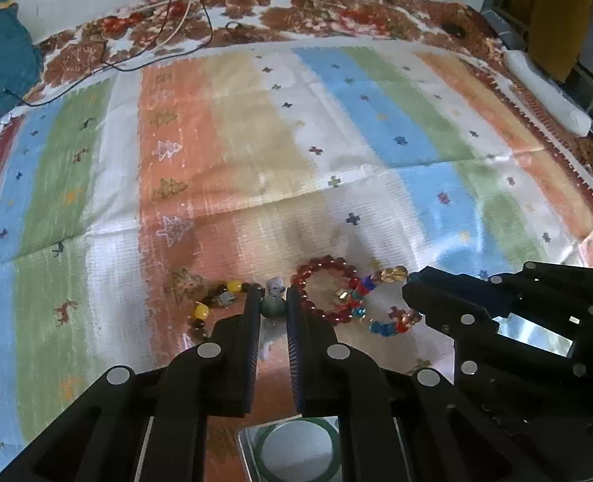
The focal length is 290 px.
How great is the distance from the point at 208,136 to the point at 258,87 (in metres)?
0.14

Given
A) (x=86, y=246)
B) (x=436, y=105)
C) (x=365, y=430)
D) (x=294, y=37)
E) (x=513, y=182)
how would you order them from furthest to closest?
1. (x=294, y=37)
2. (x=436, y=105)
3. (x=513, y=182)
4. (x=86, y=246)
5. (x=365, y=430)

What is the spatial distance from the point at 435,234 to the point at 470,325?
0.769 feet

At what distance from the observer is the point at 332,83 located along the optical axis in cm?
46.7

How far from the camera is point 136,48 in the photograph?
49.7cm

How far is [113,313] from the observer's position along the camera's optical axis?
0.24m

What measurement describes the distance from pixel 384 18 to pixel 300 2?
256 millimetres

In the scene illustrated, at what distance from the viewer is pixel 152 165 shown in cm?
33.4

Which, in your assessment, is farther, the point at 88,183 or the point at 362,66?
the point at 362,66

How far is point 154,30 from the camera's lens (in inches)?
20.73

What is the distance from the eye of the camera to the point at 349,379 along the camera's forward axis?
0.228ft

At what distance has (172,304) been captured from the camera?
0.827 ft

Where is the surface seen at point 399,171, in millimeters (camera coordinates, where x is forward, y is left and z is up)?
(366, -139, 91)

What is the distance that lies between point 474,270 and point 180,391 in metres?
0.35

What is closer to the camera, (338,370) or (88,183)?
(338,370)

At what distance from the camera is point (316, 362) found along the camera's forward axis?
7.9 centimetres

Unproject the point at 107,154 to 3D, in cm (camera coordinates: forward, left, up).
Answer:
(33.6, 26.3, 11.9)

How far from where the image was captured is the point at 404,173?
14.35 inches

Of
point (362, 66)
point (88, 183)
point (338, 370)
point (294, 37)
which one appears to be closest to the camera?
point (338, 370)

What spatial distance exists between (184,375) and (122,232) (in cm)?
27.1

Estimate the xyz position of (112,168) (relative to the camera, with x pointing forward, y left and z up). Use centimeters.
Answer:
(32.6, 24.5, 9.5)

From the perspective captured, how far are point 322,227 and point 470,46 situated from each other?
0.94 meters

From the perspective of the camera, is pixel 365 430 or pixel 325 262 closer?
pixel 365 430
